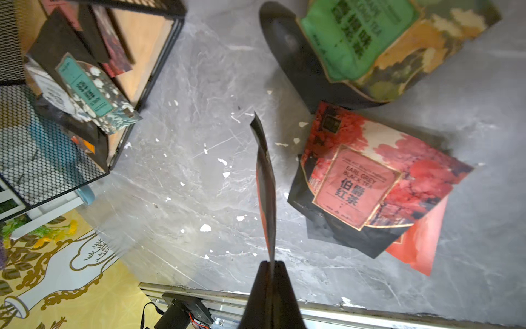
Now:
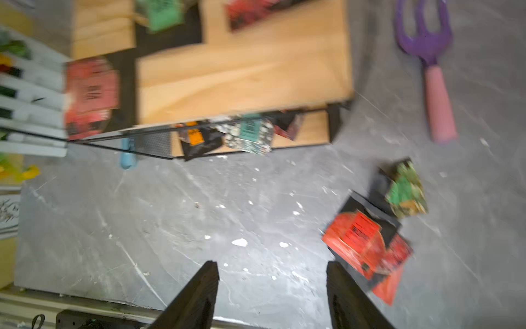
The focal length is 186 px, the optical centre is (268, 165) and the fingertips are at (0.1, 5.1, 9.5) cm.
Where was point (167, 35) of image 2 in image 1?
out of view
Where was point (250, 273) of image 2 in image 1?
[233, 254]
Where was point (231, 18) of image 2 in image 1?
out of view
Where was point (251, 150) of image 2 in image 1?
[123, 122]
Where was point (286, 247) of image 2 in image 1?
[244, 220]
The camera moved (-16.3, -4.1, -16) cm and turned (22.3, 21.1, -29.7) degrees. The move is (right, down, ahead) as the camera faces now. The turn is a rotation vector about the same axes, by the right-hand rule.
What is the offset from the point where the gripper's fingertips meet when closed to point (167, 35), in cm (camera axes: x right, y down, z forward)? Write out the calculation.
Match in image 1: out of view, so can't triangulate
Depth by eye ≈ 17.6 cm
Right of the camera ≈ -9.7 cm
Down from the camera ≈ -11.6 cm
Offset = (right, down, depth) - fingertips = (-9.7, -11.6, 17.6) - (0.1, 5.1, 9.5) = (-9.8, -16.7, 8.1) cm
Between the fingers? no
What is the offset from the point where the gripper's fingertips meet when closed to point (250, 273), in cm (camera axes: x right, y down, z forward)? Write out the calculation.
Match in image 1: (233, 254)
Lens distortion: small
Without the rotation = (233, 254) rotated by (-22.3, -21.1, 29.7) degrees = (29, 332)
Disparity in x = 29 - 250 = -221 px
Pixels from centre = 29 - 268 = -239 px
Depth = (focal length · move right - pixels from centre · move ahead) / disparity = (186 · (-16.3) - (-239) · (-16)) / (-221) = (-3031.8 - 3824) / (-221) = -6855.8 / (-221) = 31.0 cm
Right of the camera ≈ -3.0 cm
Down from the camera ≈ 16.9 cm
Offset = (right, down, depth) - fingertips = (-3.0, 16.9, 31.0) - (0.1, 5.1, 9.5) = (-3.1, 11.8, 21.5) cm
Between the fingers? no
